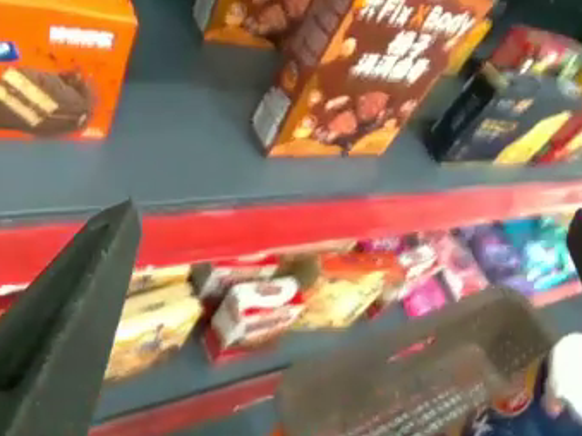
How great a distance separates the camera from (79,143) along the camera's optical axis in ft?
1.241

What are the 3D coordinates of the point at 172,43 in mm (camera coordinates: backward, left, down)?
(-491, 101, -148)

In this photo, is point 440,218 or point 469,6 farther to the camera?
point 440,218

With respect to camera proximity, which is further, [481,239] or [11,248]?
[481,239]

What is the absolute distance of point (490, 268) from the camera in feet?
3.424

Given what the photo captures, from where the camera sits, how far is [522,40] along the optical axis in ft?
2.038

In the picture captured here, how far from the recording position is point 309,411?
433mm

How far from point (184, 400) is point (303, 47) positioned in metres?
0.512

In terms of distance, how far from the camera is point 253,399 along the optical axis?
33.40 inches

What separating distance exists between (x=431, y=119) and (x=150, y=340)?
403 mm

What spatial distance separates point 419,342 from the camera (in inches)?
19.39

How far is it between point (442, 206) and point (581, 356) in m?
0.216

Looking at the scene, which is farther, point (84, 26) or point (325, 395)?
point (325, 395)

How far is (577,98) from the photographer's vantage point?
0.543 meters

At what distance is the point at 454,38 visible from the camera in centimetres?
42.8

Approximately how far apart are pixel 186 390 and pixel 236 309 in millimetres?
129

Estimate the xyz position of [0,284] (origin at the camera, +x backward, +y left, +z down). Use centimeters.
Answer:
(-32.9, 16.6, 3.8)

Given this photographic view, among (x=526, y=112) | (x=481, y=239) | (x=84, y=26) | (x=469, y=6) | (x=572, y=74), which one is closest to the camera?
(x=84, y=26)

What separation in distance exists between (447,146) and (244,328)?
37.0 centimetres

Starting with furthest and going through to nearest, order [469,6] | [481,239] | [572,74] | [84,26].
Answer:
[481,239]
[572,74]
[469,6]
[84,26]

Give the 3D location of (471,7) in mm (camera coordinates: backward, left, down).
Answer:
(-410, -131, -153)

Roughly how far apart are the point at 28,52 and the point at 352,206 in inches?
10.28

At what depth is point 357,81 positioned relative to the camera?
0.423 meters
